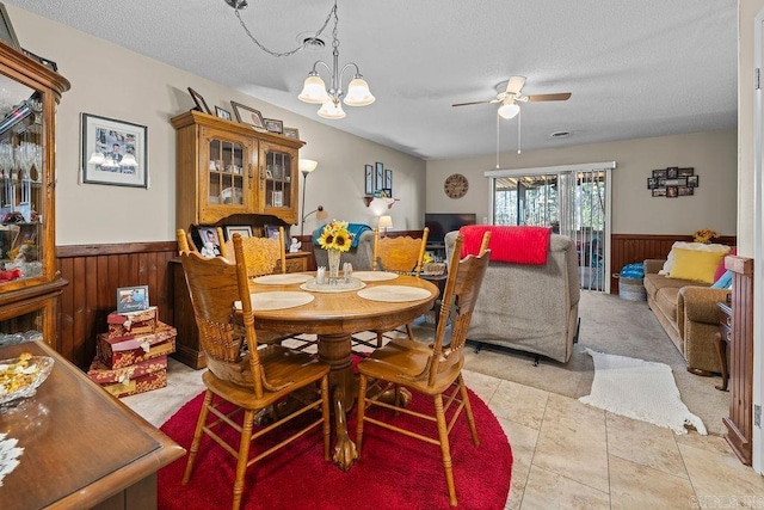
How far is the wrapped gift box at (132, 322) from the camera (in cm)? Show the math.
Edges: (107, 325), (158, 318)
Physical span ≈ 34.4 cm
Apparent span = √((158 − 107)² + (325 − 318)²) = 51 px
Focal length ≈ 360 px
Distance = focal length × physical span / apparent span = 360 × 34.4 / 51 = 242.8 cm
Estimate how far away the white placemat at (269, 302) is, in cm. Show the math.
Edges: (234, 304), (314, 297)
Physical span ≈ 35.9 cm
Apparent span = √((314 − 234)² + (304 − 297)²) = 80 px
Distance = focal length × physical span / apparent span = 360 × 35.9 / 80 = 161.6 cm
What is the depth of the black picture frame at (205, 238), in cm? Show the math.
Edges: (190, 226), (221, 254)
Physical span ≈ 35.2 cm
Apparent span = √((221 − 190)² + (254 − 226)²) = 42 px
Distance = focal length × physical span / apparent span = 360 × 35.2 / 42 = 301.7 cm
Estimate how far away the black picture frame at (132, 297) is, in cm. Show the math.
Edges: (116, 299), (149, 299)
Physical span ≈ 23.4 cm
Apparent span = 149 − 116 = 33 px
Distance = focal length × physical span / apparent span = 360 × 23.4 / 33 = 255.3 cm
